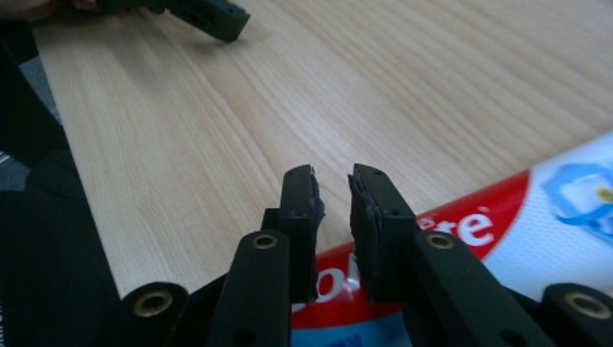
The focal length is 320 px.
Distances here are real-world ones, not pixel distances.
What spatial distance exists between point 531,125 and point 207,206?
0.509ft

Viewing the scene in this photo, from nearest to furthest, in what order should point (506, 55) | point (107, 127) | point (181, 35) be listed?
1. point (506, 55)
2. point (107, 127)
3. point (181, 35)

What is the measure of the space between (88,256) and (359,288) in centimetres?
19.8

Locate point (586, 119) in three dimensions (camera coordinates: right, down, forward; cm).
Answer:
(12.4, -2.4, 13.8)

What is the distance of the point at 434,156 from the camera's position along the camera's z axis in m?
0.143

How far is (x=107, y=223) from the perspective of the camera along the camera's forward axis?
0.159 meters

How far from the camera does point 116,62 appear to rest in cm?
21.0

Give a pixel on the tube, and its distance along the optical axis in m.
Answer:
[506,223], 0.096 m

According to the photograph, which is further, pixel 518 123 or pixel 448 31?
pixel 448 31

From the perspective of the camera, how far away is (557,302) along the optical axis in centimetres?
5.3

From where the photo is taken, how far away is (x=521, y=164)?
0.135m

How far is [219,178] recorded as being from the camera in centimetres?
15.8

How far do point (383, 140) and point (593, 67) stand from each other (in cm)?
10.4

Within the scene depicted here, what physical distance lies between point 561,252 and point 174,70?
0.210 m

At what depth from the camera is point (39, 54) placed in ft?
0.752

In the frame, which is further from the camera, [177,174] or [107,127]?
[107,127]

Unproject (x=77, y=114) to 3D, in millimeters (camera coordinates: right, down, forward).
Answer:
(-144, -37, 196)

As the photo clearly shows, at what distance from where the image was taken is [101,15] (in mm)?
236
